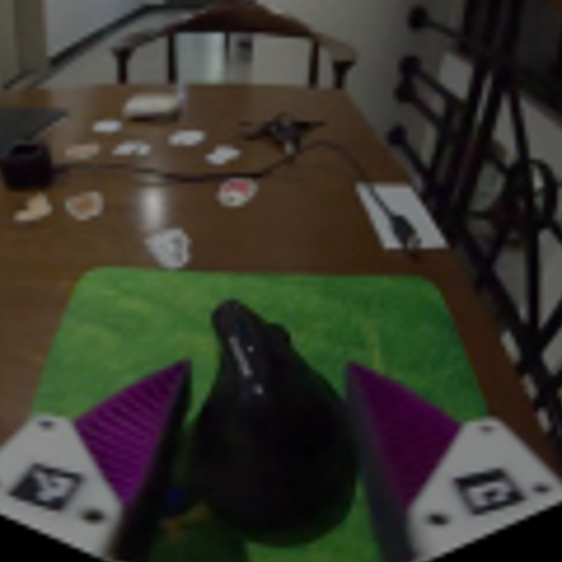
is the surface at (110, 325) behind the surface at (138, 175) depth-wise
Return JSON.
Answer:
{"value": false}
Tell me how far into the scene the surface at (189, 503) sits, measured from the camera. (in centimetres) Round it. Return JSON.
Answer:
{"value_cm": 17}
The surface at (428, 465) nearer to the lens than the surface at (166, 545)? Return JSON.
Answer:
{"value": true}
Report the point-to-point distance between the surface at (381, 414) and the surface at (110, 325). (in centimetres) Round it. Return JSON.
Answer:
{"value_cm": 17}
